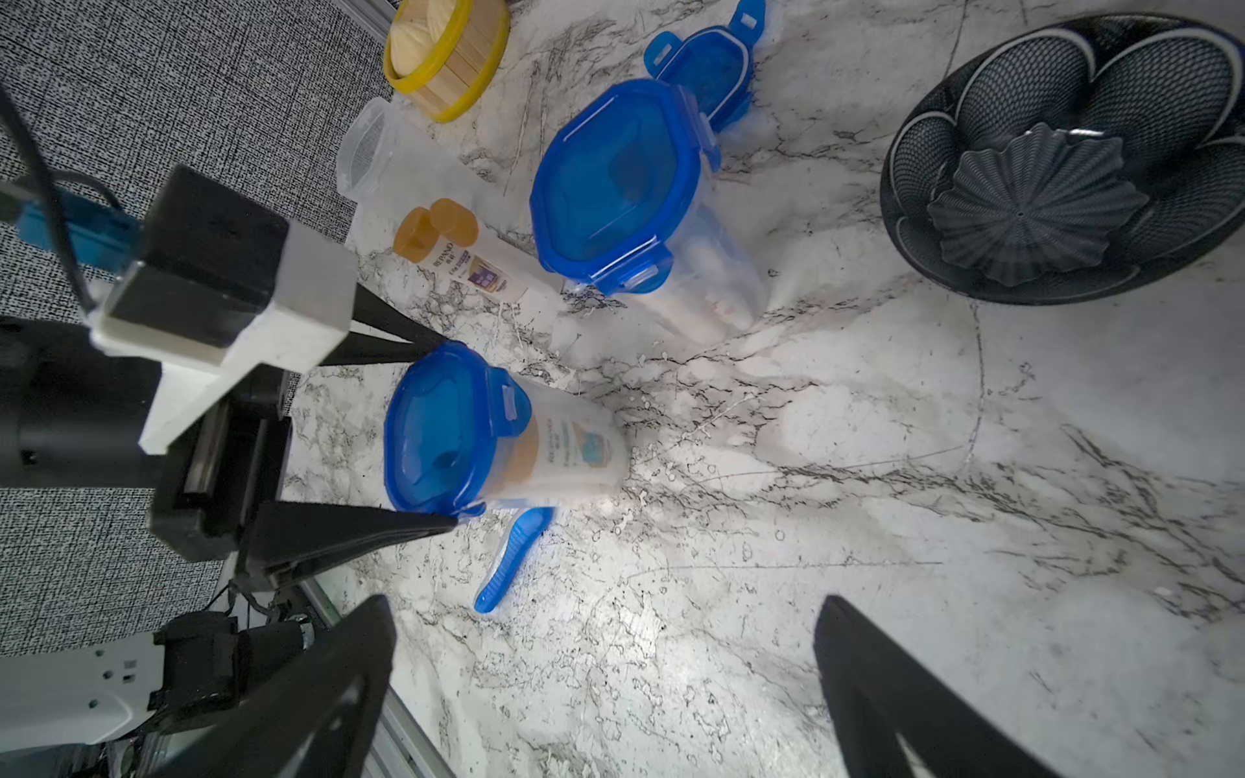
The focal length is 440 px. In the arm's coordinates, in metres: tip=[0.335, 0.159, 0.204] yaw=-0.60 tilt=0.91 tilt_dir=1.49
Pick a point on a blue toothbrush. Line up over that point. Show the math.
Blue toothbrush: at (508, 559)
Going straight down, the gripper lands at: (788, 560)
Offset right in the picture ≈ -0.213 m
Offset up in the picture ≈ -0.010 m
Picture right, in the arm's axes = (cos(yaw), sin(yaw)) = (cos(-0.60), sin(-0.60)) = (0.825, -0.565)
Picture up, in the arm's axes = (-sin(yaw), cos(yaw)) = (0.565, 0.825)
Move = offset right · picture right + offset up · picture up = -0.213 · (0.825, -0.565) + (-0.010) · (0.565, 0.825) = (-0.181, 0.112) m
Goal = tip + move = (0.335, 0.159) + (-0.181, 0.112) = (0.154, 0.271) m
Length of the move = √((-0.181)² + 0.112²) = 0.213 m
Lined up before moving (within 0.02 m)? 0.213 ≥ 0.02, so no
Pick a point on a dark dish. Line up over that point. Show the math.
Dark dish: at (1064, 161)
Going straight down, the gripper lands at: (788, 560)
Offset right in the picture ≈ 0.147 m
Offset up in the picture ≈ 0.173 m
Picture right, in the arm's axes = (cos(yaw), sin(yaw)) = (cos(-0.60), sin(-0.60)) = (0.825, -0.565)
Picture up, in the arm's axes = (-sin(yaw), cos(yaw)) = (0.565, 0.825)
Move = offset right · picture right + offset up · picture up = 0.147 · (0.825, -0.565) + 0.173 · (0.565, 0.825) = (0.219, 0.060) m
Goal = tip + move = (0.335, 0.159) + (0.219, 0.060) = (0.554, 0.219) m
Length of the move = √(0.219² + 0.060²) = 0.227 m
Lined up before moving (within 0.02 m)? 0.227 ≥ 0.02, so no
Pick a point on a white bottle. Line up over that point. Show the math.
White bottle: at (566, 445)
Going straight down, the gripper lands at: (788, 560)
Offset right in the picture ≈ -0.104 m
Offset up in the picture ≈ 0.060 m
Picture right, in the arm's axes = (cos(yaw), sin(yaw)) = (cos(-0.60), sin(-0.60)) = (0.825, -0.565)
Picture up, in the arm's axes = (-sin(yaw), cos(yaw)) = (0.565, 0.825)
Move = offset right · picture right + offset up · picture up = -0.104 · (0.825, -0.565) + 0.060 · (0.565, 0.825) = (-0.052, 0.108) m
Goal = tip + move = (0.335, 0.159) + (-0.052, 0.108) = (0.283, 0.267) m
Length of the move = √((-0.052)² + 0.108²) = 0.120 m
Lined up before moving (within 0.02 m)? 0.120 ≥ 0.02, so no
